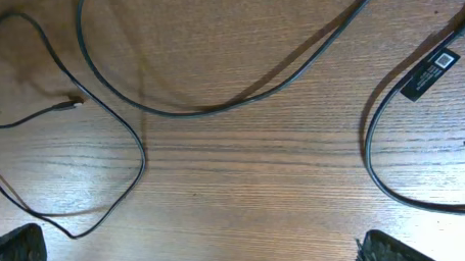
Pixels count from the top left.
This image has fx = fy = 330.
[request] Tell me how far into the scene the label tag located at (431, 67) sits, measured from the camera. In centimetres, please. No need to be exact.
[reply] 21 cm or so.
